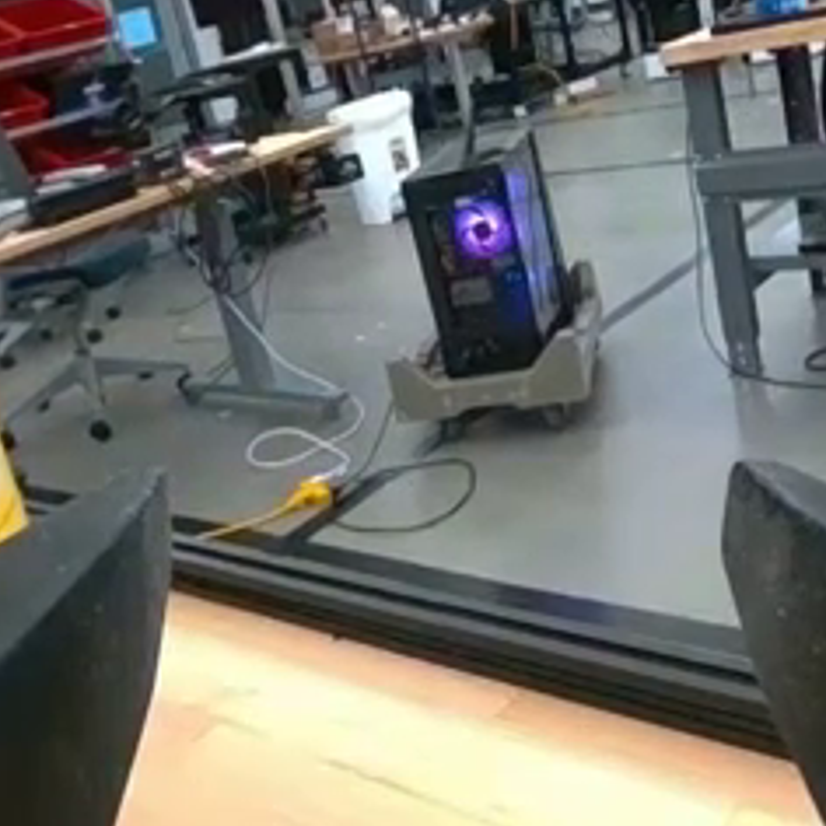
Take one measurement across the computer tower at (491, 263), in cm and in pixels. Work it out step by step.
Actual span ≈ 47.8 cm
Opposite edges: (469, 164), (515, 369)
Span in the image = √((515 − 469)² + (369 − 164)²) = 210 px
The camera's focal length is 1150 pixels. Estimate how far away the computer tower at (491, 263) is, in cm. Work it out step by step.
Depth = focal length × actual span / span in the image = 1150 × 47.8 / 210 = 261.8 cm
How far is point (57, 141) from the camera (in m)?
4.75
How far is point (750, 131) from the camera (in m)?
2.70
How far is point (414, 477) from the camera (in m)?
2.54
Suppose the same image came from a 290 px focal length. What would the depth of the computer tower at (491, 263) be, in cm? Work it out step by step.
Depth = focal length × actual span / span in the image = 290 × 47.8 / 210 = 66.0 cm
